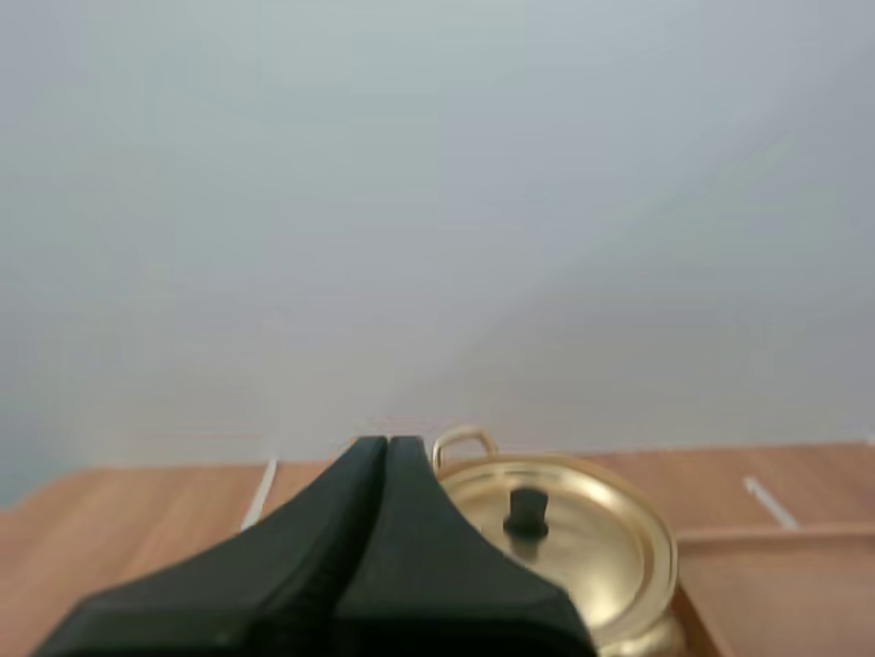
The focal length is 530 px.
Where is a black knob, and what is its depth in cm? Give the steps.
Pixel: (527, 526)
Edges: (525, 487), (525, 539)
Apparent span = 539 - 487 = 52 px
True span ≈ 3.0 cm
Distance from the camera = focal length × true span / apparent span = 530 × 3.0 / 52 = 30.6 cm
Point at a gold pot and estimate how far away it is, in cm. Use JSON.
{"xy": [606, 546], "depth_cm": 31.1}
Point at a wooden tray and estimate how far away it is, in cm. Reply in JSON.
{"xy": [763, 591], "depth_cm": 35.5}
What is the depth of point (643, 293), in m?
0.48
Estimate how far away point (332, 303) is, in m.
0.48
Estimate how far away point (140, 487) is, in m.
0.49
